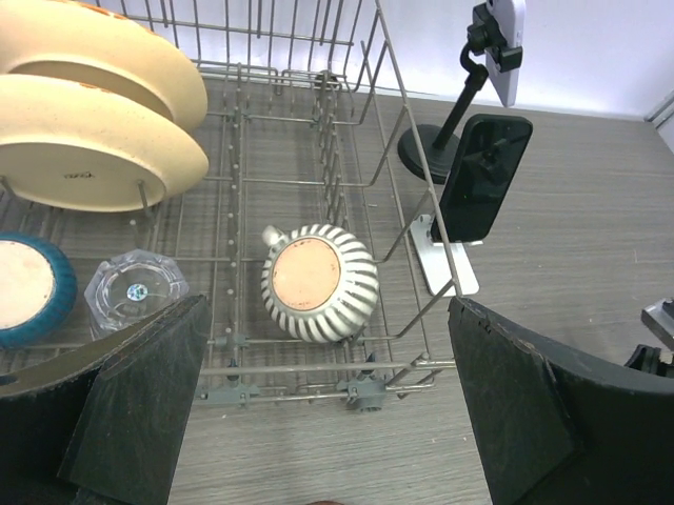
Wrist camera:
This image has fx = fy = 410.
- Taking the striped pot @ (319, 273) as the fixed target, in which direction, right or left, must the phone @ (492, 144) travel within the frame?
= left
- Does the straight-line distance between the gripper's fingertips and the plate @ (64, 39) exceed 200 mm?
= yes
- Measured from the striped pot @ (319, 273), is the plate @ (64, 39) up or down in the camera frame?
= up
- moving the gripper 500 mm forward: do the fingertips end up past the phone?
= yes
